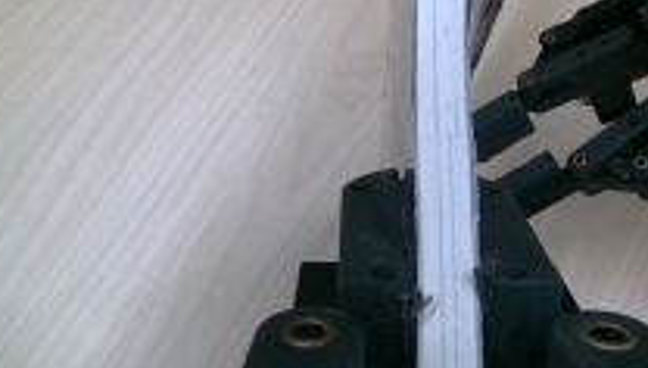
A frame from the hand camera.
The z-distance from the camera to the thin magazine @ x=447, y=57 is 9.2 cm.
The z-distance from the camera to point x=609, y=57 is 27.0 cm.
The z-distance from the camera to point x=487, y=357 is 8.0 cm.
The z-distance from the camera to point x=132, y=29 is 39.9 cm.
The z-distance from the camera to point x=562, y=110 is 37.4 cm.
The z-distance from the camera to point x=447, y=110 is 9.0 cm.
